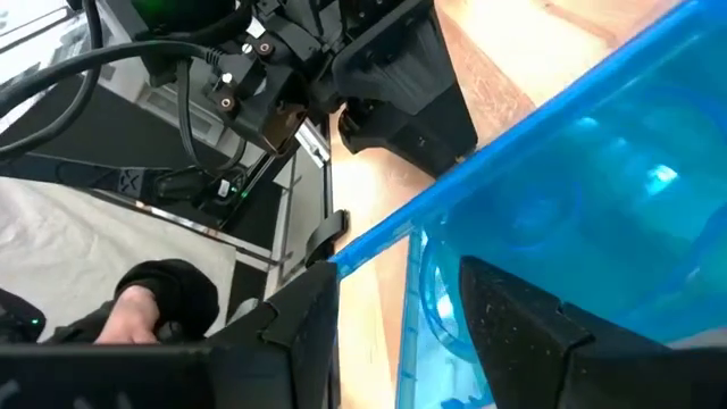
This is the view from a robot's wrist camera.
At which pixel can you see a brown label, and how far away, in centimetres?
I don't see the brown label anywhere in the frame.
